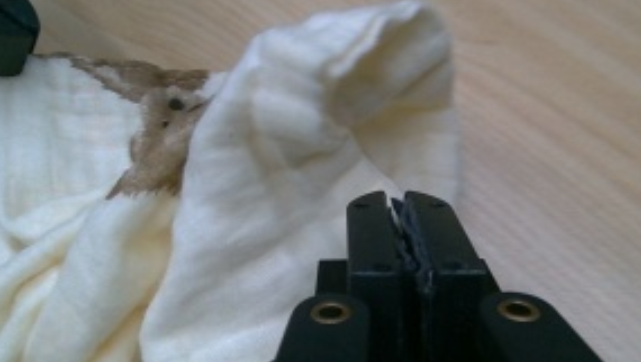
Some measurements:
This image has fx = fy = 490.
Input: How far apart are the cloth at (329, 120) and pixel (540, 351) in real space, point to point?
Output: 7.2 centimeters.
Input: How much distance separates the camera from the cloth at (329, 120)?
Output: 11.6 centimeters.
Input: how much behind pixel (540, 351) is pixel (48, 261)
Output: 6.6 centimeters.
Input: Does pixel (212, 196) lie beyond 5 centimeters of the camera?
Output: Yes.
Input: At what distance from the camera does pixel (176, 338) appear?
Output: 10.7 centimeters.
